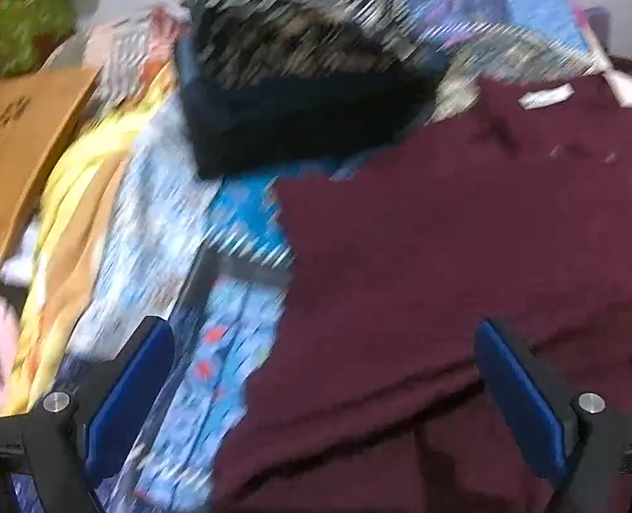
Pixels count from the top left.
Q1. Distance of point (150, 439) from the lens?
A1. 250 millimetres.

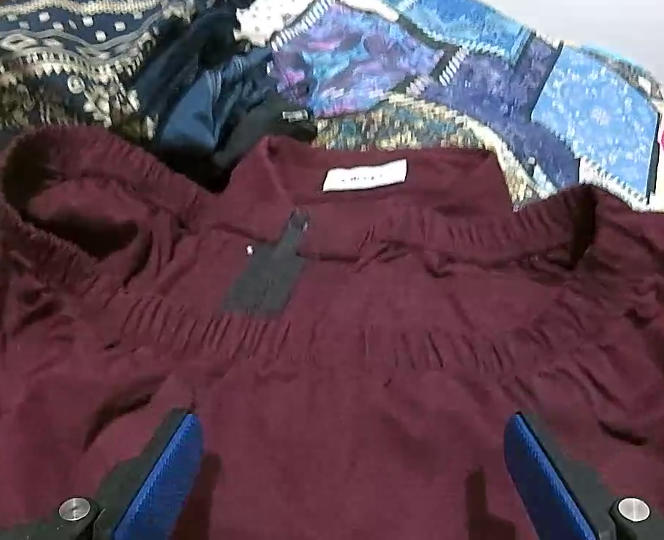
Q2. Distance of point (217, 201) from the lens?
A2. 288 millimetres.

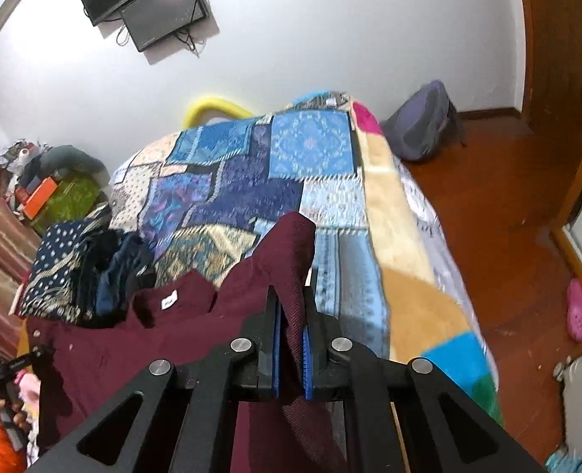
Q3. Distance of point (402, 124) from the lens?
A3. 1156 millimetres.

